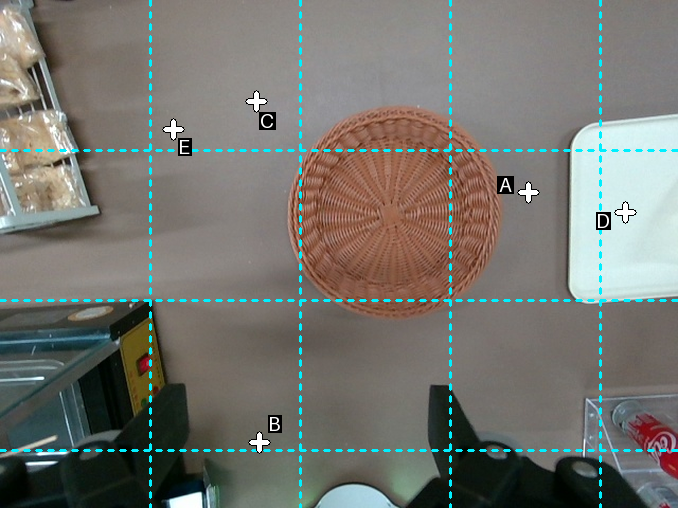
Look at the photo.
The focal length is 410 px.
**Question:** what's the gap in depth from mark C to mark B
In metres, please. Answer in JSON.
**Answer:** {"estimate_m": 0.123}

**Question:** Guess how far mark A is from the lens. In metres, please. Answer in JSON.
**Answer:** {"estimate_m": 0.605}

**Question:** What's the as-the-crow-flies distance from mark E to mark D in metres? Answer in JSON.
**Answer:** {"estimate_m": 0.682}

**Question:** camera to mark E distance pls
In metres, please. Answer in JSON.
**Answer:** {"estimate_m": 0.611}

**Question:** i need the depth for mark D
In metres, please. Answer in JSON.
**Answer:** {"estimate_m": 0.602}

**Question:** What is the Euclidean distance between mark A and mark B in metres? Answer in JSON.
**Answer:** {"estimate_m": 0.607}

